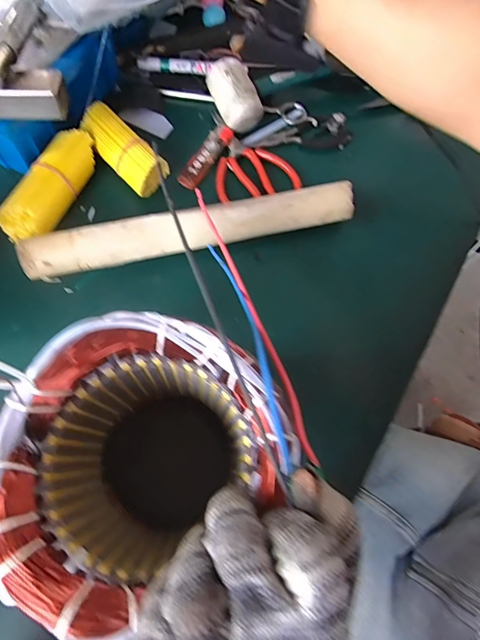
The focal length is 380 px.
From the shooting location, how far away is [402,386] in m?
0.42

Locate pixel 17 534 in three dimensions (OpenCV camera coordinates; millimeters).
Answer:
(-94, 91, 160)

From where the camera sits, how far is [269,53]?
32.5 cm

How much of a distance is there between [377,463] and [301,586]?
42.0cm

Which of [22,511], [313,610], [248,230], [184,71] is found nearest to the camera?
[313,610]

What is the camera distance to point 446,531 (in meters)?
0.45

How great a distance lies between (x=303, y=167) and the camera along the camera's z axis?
18.42 inches

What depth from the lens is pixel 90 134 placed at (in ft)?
1.33

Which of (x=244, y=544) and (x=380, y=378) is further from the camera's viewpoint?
(x=380, y=378)

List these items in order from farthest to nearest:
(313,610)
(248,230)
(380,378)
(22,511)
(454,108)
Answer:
(380,378)
(248,230)
(454,108)
(22,511)
(313,610)

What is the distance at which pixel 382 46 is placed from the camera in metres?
0.26

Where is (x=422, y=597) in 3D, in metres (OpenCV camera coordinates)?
(0.188, 0.286, 0.400)

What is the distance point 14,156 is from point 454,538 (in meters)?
0.63

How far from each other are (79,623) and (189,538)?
0.05 metres

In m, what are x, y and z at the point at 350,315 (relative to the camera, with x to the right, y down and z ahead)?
(0.125, -0.006, 0.432)

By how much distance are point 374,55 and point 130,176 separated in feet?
0.83

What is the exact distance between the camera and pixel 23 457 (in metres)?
0.18

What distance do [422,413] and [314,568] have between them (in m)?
1.09

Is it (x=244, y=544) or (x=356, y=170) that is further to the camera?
(x=356, y=170)

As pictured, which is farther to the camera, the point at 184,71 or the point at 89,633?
the point at 184,71

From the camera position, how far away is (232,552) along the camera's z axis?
0.451 ft

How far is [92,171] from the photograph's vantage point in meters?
0.41

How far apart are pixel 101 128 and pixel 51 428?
0.34 m
